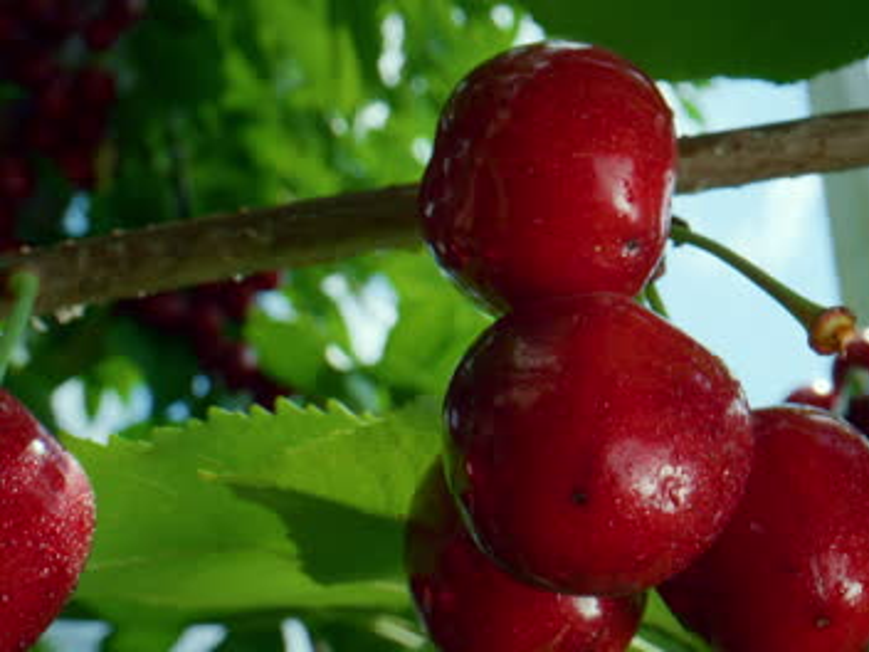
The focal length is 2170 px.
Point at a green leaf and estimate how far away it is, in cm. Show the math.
Pixel: (208, 522)
Edge pixels: (97, 527), (393, 470)
Span in the image = √((393 − 97)² + (527 − 470)²) = 301 px
Real span ≈ 3.0 cm
Distance = focal length × real span ÷ span in the image = 2170 × 3.0 ÷ 301 = 21.6 cm
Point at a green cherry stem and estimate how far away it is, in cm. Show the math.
Pixel: (793, 302)
Edge pixels: (675, 223), (848, 342)
Span in the image = √((848 − 675)² + (342 − 223)²) = 210 px
Real span ≈ 1.7 cm
Distance = focal length × real span ÷ span in the image = 2170 × 1.7 ÷ 210 = 17.6 cm
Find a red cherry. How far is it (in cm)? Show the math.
Pixel: (593, 445)
Edge pixels: (462, 361), (722, 527)
Span in the image = √((722 − 462)² + (527 − 361)²) = 308 px
Real span ≈ 2.4 cm
Distance = focal length × real span ÷ span in the image = 2170 × 2.4 ÷ 308 = 16.9 cm
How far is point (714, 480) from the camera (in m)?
0.17
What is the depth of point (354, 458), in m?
0.20
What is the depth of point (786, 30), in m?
0.22
